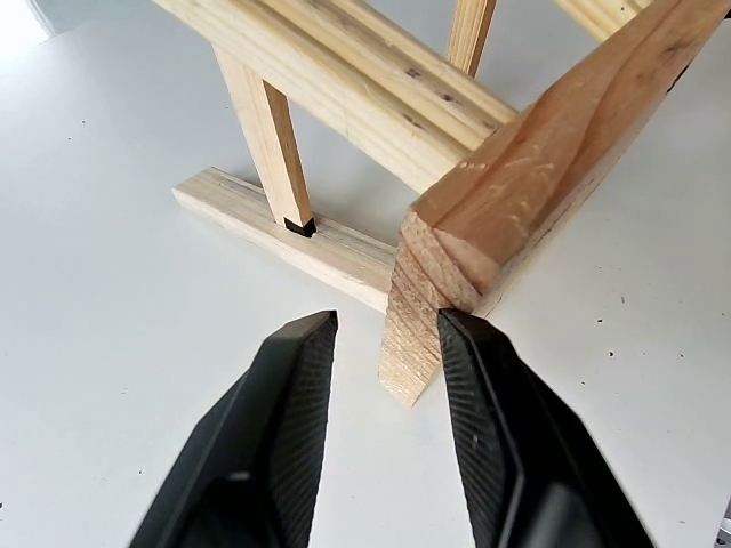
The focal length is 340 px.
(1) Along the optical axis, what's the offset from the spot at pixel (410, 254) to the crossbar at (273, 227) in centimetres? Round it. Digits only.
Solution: 16
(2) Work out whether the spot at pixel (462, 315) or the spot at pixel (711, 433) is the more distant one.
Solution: spot at pixel (711, 433)
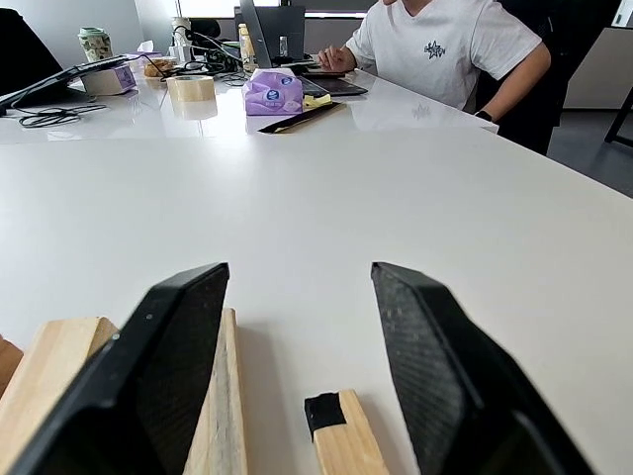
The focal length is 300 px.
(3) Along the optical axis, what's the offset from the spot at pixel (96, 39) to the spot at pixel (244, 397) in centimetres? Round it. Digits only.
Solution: -71
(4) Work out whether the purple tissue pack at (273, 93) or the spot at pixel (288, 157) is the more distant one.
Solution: purple tissue pack at (273, 93)
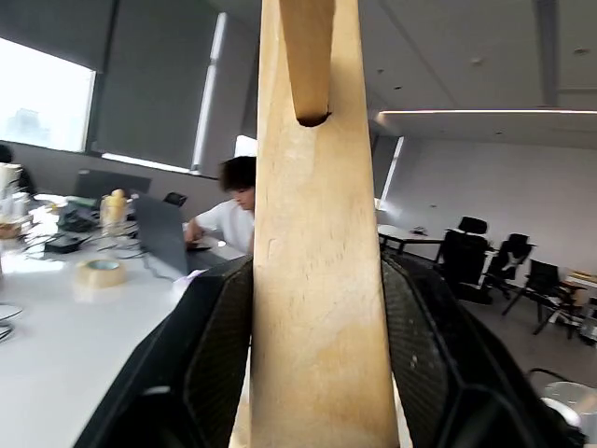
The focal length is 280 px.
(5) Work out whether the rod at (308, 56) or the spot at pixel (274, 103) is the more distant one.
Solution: spot at pixel (274, 103)
